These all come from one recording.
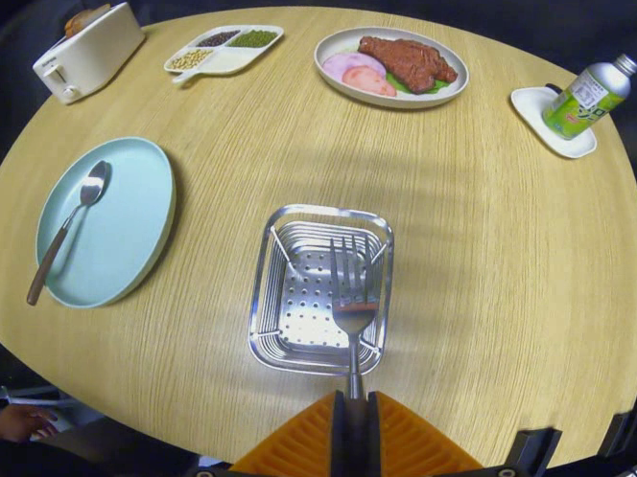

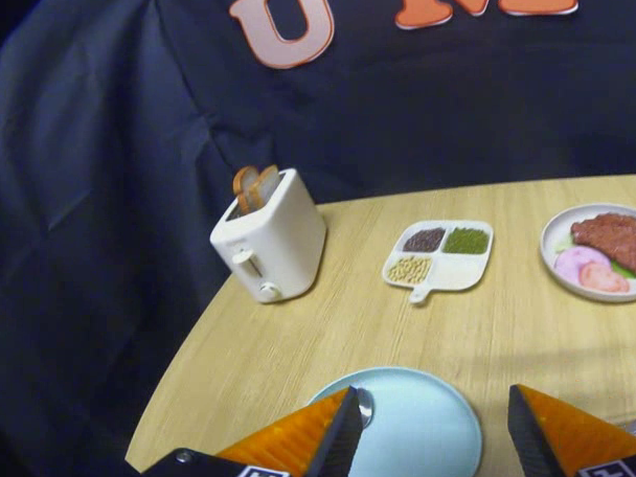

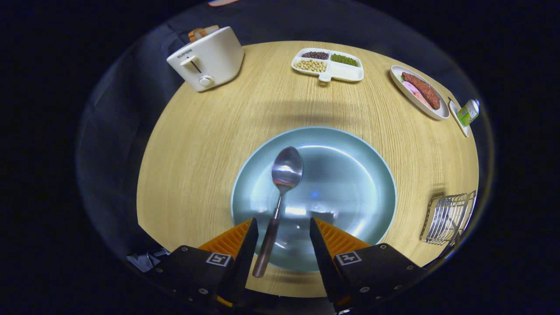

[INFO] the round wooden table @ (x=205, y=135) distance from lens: 0.249 meters
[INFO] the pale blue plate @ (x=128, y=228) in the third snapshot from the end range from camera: 0.293 meters
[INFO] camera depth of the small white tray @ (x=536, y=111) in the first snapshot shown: 0.339 meters
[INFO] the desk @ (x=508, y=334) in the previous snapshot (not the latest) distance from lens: 0.348 meters
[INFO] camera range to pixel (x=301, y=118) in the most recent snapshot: 0.226 meters
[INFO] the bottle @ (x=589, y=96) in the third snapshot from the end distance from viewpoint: 0.235 meters
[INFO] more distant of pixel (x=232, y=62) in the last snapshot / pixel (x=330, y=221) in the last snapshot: Pixel (x=232, y=62) in the last snapshot
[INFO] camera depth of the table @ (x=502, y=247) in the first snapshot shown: 0.277 meters
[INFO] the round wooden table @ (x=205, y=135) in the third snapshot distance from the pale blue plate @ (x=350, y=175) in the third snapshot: 0.267 meters
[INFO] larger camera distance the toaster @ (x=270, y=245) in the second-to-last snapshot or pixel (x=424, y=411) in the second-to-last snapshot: The toaster @ (x=270, y=245) in the second-to-last snapshot
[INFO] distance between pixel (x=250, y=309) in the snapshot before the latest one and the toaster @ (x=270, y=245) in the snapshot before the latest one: 0.184 meters
